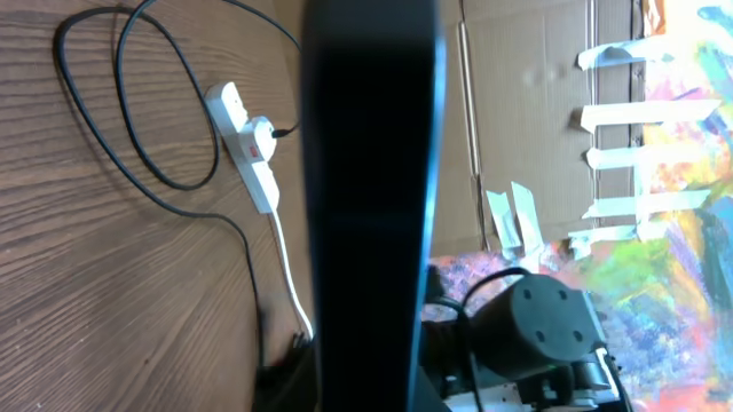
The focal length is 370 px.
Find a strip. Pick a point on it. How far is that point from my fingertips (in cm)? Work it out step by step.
Where the fingertips would meet: pixel (363, 338), depth ≈ 9.5 cm
Strip: pixel (502, 216), depth ≈ 104.2 cm
Forward = object depth - fingertip depth = 104.2 - 9.5 = 94.7 cm
Right of the fingertips ≈ 37.9 cm
Down from the fingertips ≈ -0.5 cm
Total distance = √(forward² + right² + down²) = √(94.7² + 37.9² + (-0.5)²) = 102.0 cm
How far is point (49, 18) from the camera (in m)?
0.27
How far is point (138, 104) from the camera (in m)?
0.34
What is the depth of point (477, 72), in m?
0.93
